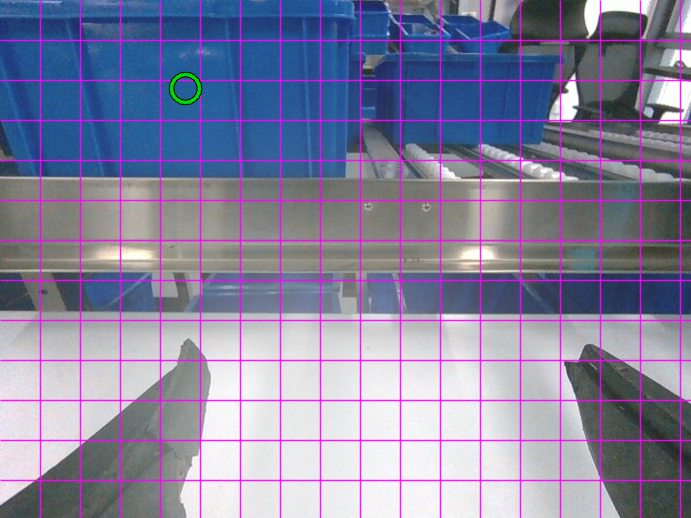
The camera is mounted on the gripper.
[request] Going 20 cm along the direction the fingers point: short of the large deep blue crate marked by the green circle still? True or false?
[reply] True
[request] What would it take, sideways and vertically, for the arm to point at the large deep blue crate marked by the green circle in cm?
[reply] 15.9 cm left; 1.2 cm up
